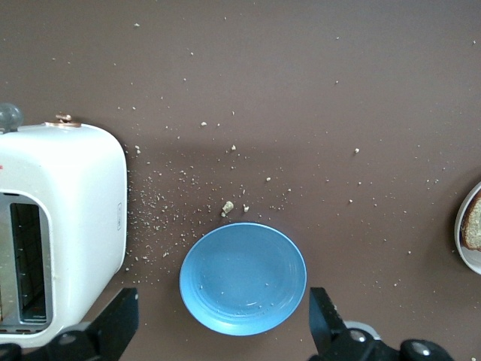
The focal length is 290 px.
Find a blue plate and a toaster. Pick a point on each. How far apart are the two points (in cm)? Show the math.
Blue plate: pixel (243, 274), depth: about 46.7 cm
Toaster: pixel (64, 168), depth: about 26.5 cm
Offset in the image plane: about 22.8 cm
Depth offset = 46.7 - 26.5 = 20.2 cm
Distance = sqrt(offset in the image plane^2 + depth offset^2) = sqrt(22.8^2 + 20.2^2) = 30.5 cm
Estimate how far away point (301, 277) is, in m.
0.456
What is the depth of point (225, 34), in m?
0.387
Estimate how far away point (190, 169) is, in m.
0.426
